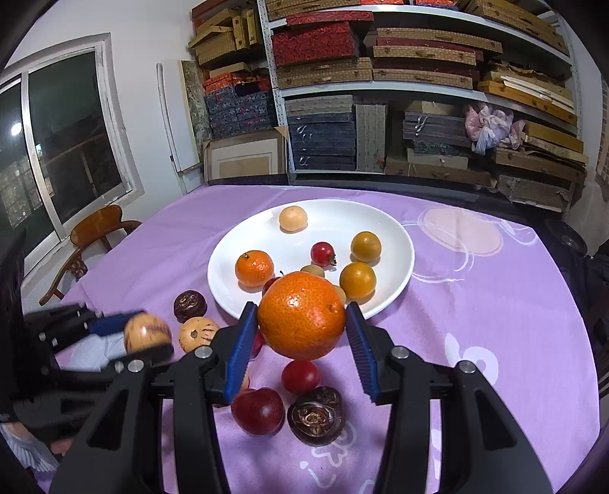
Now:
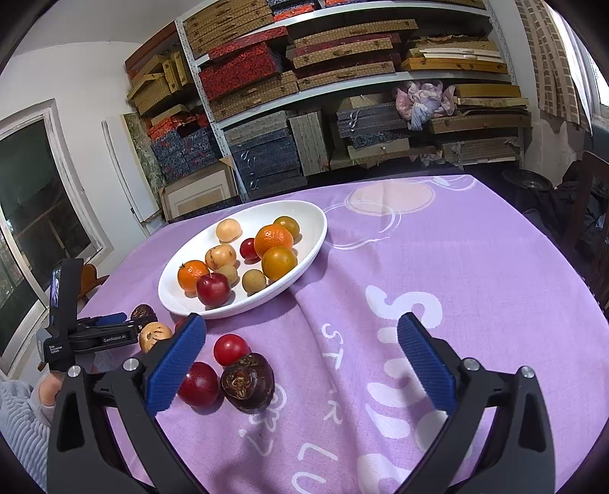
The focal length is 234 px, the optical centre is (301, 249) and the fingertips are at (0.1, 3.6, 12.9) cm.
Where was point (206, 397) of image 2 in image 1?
[268, 426]
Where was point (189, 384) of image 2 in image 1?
[250, 409]
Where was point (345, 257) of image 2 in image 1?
[423, 292]
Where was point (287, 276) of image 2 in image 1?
[370, 302]
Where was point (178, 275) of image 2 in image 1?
[237, 264]
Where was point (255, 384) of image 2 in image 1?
[333, 424]
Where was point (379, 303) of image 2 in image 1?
[453, 353]
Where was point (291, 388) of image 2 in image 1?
[362, 427]
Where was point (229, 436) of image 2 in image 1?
[287, 465]
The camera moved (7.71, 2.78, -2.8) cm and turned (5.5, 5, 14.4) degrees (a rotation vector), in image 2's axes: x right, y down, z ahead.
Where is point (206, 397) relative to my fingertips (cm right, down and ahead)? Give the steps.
Match in image 1: (268, 426)
Lens distortion: too large to triangulate
Depth ~ 14.9 cm
Right of the camera ~ -7.7 cm
Down from the camera ~ 11.9 cm
Offset = (right, down, depth) - fingertips = (-7.7, 11.9, 14.9) - (0.1, 3.6, 12.9) = (-7.8, 8.3, 2.0) cm
Between the fingers? no
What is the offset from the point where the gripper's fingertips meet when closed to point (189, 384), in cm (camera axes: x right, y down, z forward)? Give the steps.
Match in image 1: (250, 409)
Lens distortion: too large to triangulate
Depth ~ 14.8 cm
Right of the camera ~ -8.9 cm
Down from the camera ~ 10.8 cm
Offset = (right, down, depth) - fingertips = (-8.9, 10.8, 14.8) - (0.1, 3.6, 12.9) = (-9.0, 7.2, 1.9) cm
Between the fingers? no
